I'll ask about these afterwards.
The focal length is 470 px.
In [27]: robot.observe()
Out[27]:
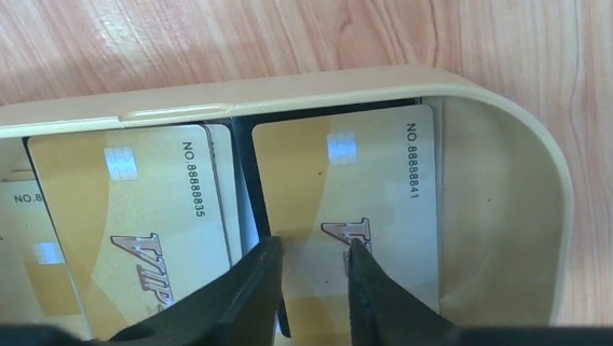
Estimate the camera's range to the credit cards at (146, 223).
14.8 centimetres

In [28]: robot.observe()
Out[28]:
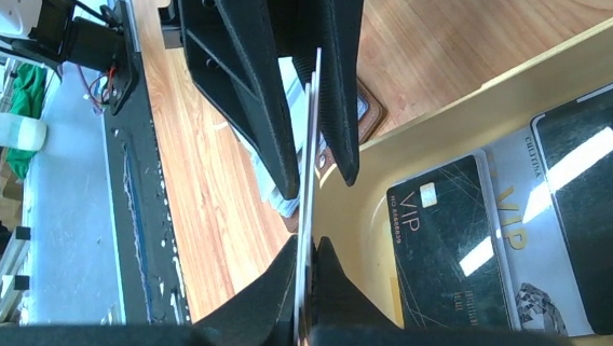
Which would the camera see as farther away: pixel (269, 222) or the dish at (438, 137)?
Pixel (269, 222)

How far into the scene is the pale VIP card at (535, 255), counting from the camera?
17.9 centimetres

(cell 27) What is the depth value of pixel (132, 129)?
13.4 centimetres

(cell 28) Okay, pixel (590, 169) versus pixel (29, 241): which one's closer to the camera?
Pixel (590, 169)

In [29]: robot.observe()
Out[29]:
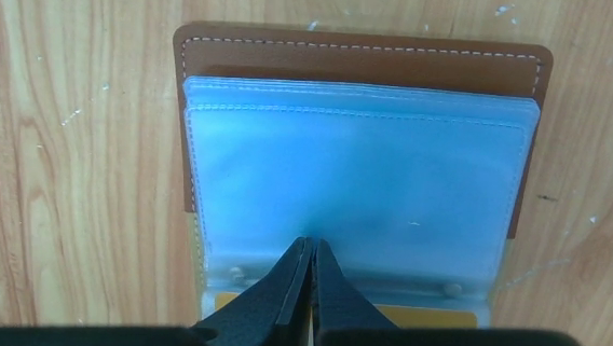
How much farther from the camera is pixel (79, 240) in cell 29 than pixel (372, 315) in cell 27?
8.2 centimetres

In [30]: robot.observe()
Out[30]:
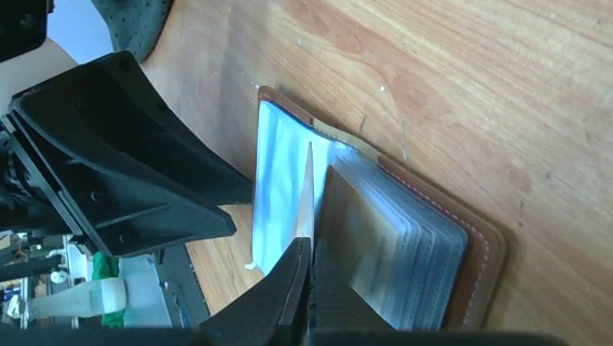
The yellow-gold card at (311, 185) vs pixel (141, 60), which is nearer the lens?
The yellow-gold card at (311, 185)

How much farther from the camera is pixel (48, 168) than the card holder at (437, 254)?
12.8 centimetres

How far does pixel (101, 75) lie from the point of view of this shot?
27.4 centimetres

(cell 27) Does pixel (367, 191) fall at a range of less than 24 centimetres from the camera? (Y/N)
Y

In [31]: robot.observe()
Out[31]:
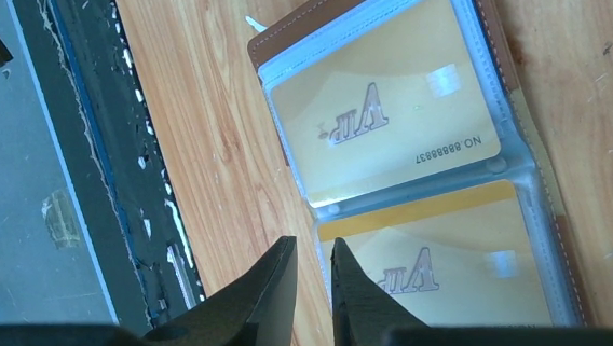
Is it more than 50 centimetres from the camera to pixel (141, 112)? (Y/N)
N

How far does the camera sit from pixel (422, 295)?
16.4 centimetres

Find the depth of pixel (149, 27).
26.2 centimetres

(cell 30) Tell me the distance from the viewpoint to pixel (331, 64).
19.3 centimetres

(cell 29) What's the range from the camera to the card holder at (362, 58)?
13.3 centimetres

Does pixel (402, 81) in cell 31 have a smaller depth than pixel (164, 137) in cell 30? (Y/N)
Y

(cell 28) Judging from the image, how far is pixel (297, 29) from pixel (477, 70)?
9.5 centimetres

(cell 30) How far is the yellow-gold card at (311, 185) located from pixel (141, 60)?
44.5 centimetres

